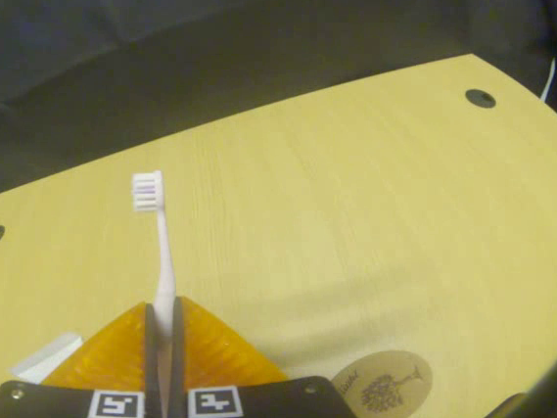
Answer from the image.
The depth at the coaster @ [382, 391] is 200mm.
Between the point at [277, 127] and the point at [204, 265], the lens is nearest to the point at [204, 265].
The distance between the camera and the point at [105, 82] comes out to 429mm.
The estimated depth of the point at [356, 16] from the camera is 411mm.
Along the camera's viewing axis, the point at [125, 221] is 373mm out.
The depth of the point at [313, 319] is 254mm.
